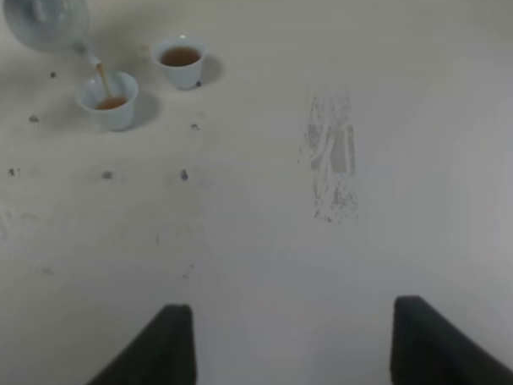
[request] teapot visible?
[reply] yep
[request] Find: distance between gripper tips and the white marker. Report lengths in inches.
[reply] not visible
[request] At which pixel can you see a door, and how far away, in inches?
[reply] no door in this image
